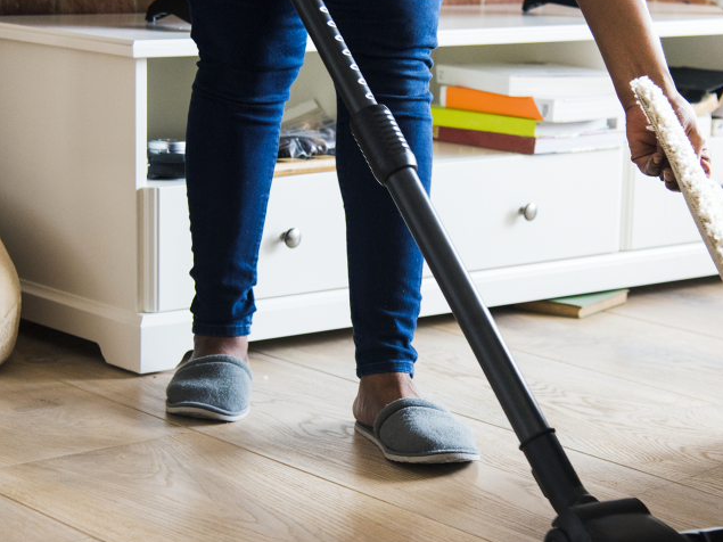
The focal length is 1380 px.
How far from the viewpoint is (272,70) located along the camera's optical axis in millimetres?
1514

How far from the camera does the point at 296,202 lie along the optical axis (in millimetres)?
1914

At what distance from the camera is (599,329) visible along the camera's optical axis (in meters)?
2.08

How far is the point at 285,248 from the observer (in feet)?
6.29

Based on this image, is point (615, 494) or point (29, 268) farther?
point (29, 268)

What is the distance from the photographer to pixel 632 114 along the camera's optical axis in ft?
3.56

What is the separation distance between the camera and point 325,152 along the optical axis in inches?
78.9

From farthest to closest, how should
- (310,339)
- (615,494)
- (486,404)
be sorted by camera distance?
(310,339) → (486,404) → (615,494)

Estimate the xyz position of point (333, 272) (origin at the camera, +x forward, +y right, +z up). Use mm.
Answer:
(1969, -41, -2)

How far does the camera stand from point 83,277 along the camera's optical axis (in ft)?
6.20

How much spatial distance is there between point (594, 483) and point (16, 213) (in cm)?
101

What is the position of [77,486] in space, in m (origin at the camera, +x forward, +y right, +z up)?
(1.34, -0.28, -0.21)

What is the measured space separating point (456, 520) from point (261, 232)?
18.1 inches

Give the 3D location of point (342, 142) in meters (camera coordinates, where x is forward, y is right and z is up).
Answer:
(1.45, -0.02, 0.13)

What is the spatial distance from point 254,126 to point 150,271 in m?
0.34

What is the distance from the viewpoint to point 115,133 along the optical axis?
1.79m

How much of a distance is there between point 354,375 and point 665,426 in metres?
0.42

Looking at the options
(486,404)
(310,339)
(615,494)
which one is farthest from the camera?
(310,339)

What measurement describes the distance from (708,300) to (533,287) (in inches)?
13.2

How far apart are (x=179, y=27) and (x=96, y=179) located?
244 mm

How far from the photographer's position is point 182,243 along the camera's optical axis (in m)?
1.81

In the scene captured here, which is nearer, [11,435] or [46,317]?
[11,435]

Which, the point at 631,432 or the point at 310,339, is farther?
the point at 310,339
